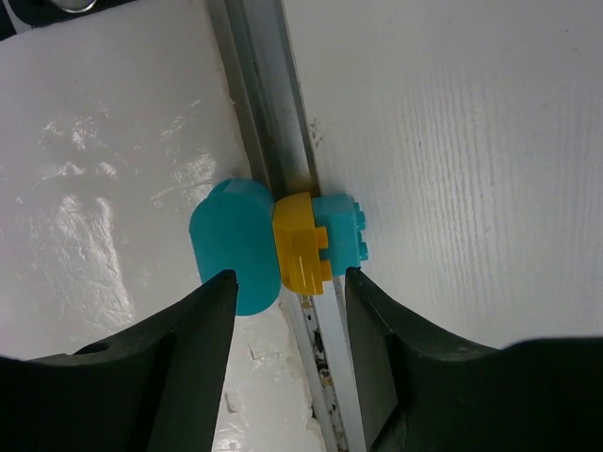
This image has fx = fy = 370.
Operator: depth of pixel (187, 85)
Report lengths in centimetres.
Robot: I'd say 18.0 centimetres.
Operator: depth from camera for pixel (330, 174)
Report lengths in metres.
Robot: It's roughly 0.193 metres from the lens.
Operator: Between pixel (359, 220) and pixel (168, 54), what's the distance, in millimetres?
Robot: Approximately 120 millimetres.
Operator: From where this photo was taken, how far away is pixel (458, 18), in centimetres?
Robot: Looks like 16.3 centimetres.
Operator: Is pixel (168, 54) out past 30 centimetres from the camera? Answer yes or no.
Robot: No.
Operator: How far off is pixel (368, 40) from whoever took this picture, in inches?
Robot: It's 6.6 inches away.
